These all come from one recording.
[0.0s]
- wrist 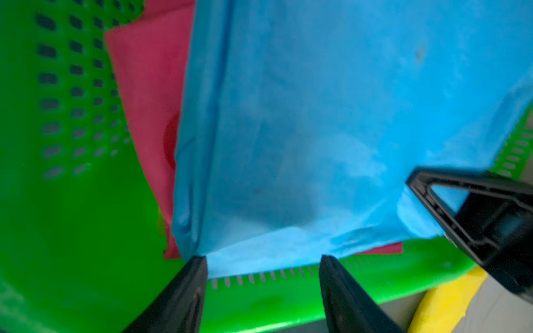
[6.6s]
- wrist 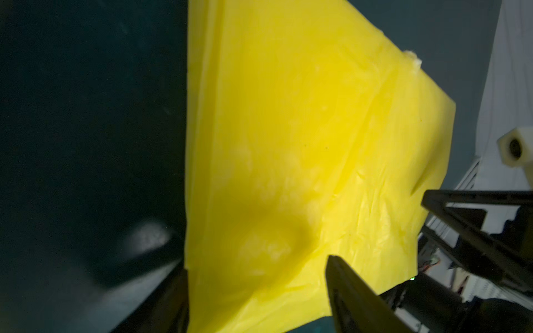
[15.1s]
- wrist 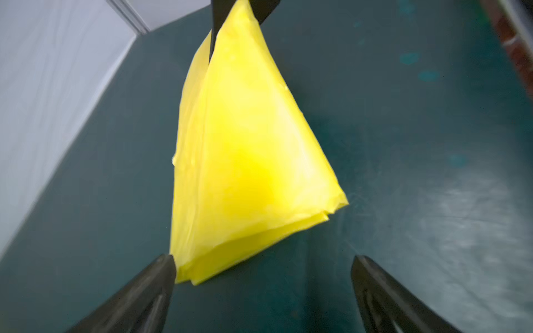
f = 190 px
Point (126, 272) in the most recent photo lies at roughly 20.8cm from the camera.
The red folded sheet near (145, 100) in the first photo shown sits 7.2cm from the camera.
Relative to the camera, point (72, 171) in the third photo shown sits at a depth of 33.5cm.
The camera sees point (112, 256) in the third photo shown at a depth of 22.3cm.
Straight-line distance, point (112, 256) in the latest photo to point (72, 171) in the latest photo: 21.9cm.
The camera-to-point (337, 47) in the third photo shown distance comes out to 23.6cm.
